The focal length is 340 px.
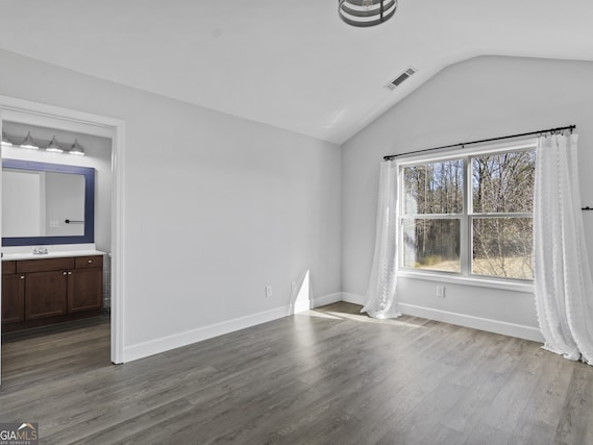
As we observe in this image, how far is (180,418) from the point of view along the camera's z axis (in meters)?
2.20

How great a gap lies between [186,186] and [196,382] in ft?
6.06

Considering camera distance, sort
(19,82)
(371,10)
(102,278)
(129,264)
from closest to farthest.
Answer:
(371,10)
(19,82)
(129,264)
(102,278)

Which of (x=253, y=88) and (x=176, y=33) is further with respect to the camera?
(x=253, y=88)

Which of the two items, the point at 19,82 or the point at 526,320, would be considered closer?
the point at 19,82

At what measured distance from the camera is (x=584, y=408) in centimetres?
226

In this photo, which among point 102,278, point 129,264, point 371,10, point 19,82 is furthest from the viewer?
point 102,278

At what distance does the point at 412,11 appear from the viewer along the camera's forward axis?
9.56ft

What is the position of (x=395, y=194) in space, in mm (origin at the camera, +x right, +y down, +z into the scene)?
(1341, -380, 4540)

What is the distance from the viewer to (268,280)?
4304 mm

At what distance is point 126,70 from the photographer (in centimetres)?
294

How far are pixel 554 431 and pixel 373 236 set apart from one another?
3.13 m

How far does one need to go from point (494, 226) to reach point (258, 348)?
2990mm

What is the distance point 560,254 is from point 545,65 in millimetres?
1952

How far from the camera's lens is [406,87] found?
4.31 meters

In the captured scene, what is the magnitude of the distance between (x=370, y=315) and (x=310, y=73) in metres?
3.10

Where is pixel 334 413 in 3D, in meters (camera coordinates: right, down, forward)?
(0.25, 1.27, 2.24)

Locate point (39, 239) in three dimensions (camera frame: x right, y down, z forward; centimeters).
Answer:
(-335, 22, 450)

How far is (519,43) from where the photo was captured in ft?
10.4

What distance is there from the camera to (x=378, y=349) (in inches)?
132

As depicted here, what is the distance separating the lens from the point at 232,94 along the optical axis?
357cm

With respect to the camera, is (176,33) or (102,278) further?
(102,278)

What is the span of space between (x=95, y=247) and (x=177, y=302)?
7.63 ft
